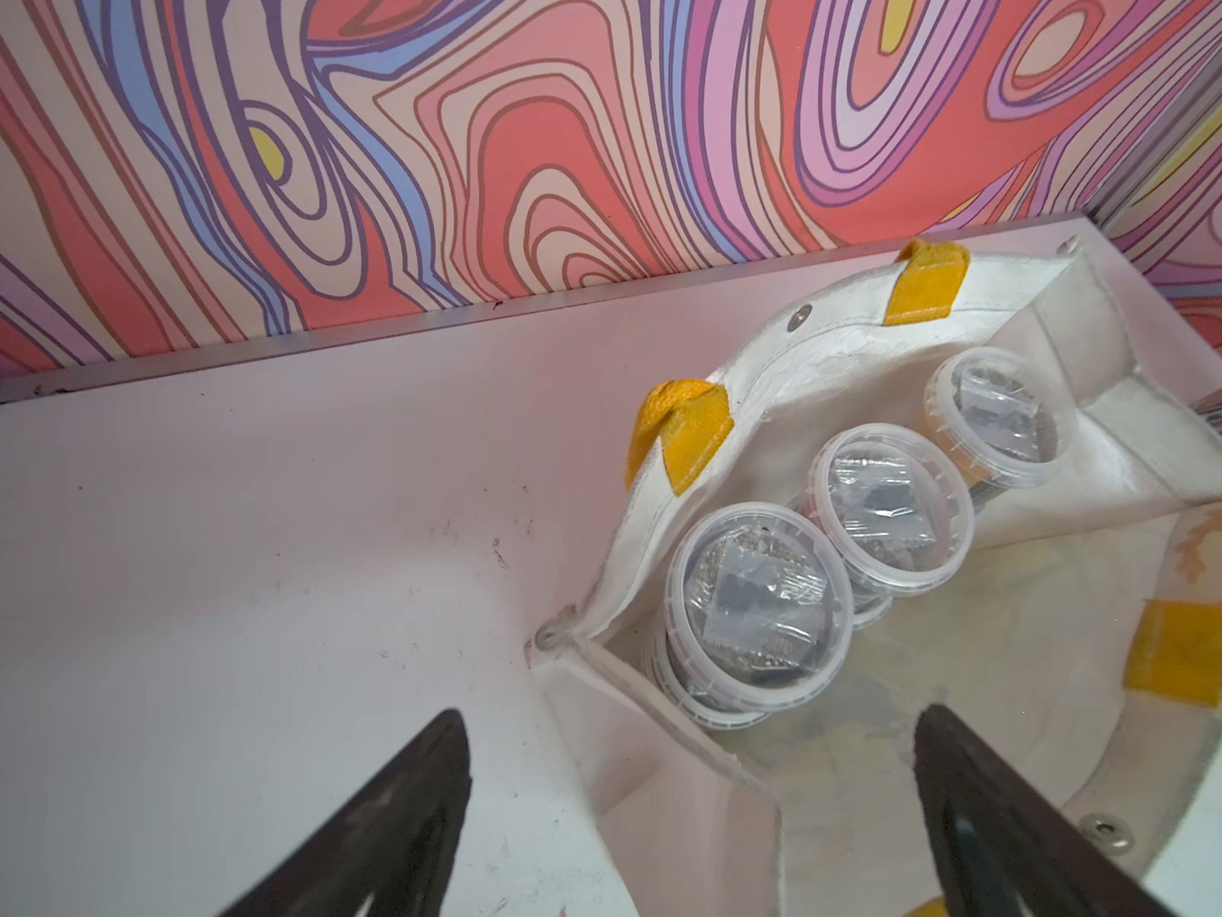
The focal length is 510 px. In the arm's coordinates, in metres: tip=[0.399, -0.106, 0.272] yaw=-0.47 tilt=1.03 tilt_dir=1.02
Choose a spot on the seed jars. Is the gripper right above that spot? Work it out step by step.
Seed jars: pixel (755, 603)
Where the gripper would land: (628, 777)
Gap right in the image ~ 0.036 m
Gap up in the image ~ 0.049 m
Image right, in the arm's axes = (cos(yaw), sin(yaw)) = (cos(-0.47), sin(-0.47)) = (0.892, -0.453)
Image up, in the arm's axes = (-sin(yaw), cos(yaw)) = (0.453, 0.892)
Move = gap right * image right + gap up * image up = 0.036 * (0.892, -0.453) + 0.049 * (0.453, 0.892) = (0.054, 0.027) m
Target = tip + move = (0.399, -0.106) + (0.054, 0.027) = (0.453, -0.079) m
Length of the move = sqrt(0.054**2 + 0.027**2) = 0.060 m
Lined up (within 0.02 m)? 0.060 >= 0.02, so no
